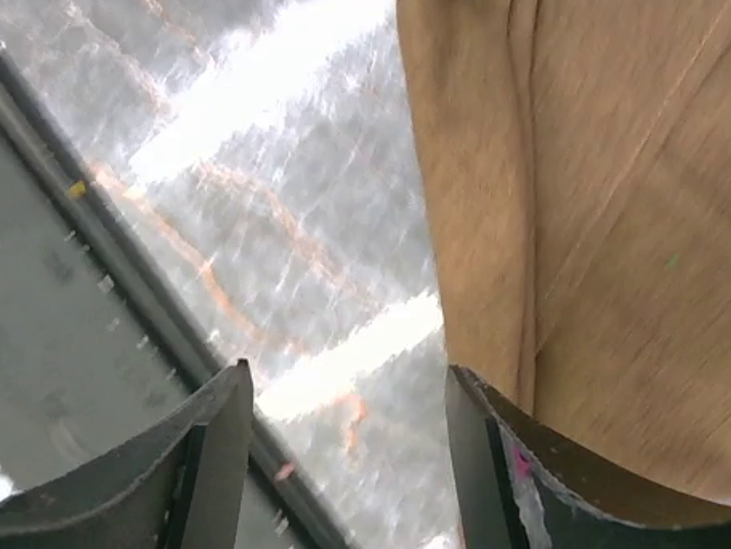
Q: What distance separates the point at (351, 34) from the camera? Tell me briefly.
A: Close to 0.229 m.
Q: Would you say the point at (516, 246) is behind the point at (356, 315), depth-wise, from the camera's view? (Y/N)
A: N.
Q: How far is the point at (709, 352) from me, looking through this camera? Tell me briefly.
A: Maybe 0.233 m.
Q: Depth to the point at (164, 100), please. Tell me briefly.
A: The camera is 0.246 m from the point at (164, 100).
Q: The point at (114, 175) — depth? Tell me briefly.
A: 0.258 m, roughly.
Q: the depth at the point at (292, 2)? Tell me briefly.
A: 0.229 m from the camera.
